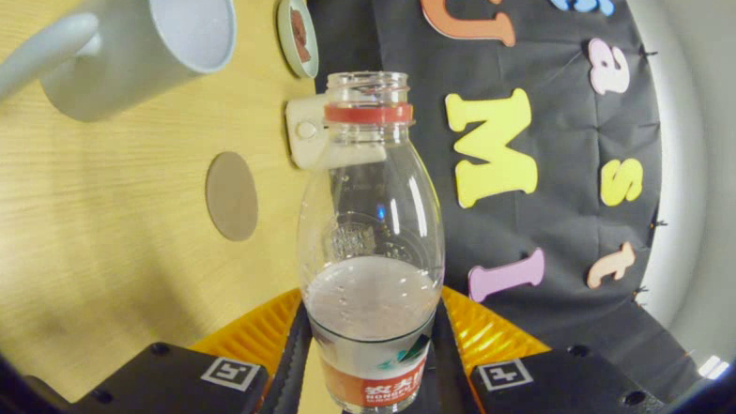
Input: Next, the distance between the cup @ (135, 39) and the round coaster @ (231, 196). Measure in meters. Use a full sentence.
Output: The straight-line distance between the cup @ (135, 39) and the round coaster @ (231, 196) is 0.23 meters.
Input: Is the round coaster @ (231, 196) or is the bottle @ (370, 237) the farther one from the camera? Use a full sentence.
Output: Looking at the round coaster @ (231, 196) and the bottle @ (370, 237), the one further back is the round coaster.
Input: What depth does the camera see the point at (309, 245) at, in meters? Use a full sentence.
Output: Seen from the camera, the point at (309, 245) lies at a depth of 0.11 meters.
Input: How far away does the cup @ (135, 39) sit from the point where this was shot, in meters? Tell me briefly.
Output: The depth at the cup @ (135, 39) is 0.08 meters.
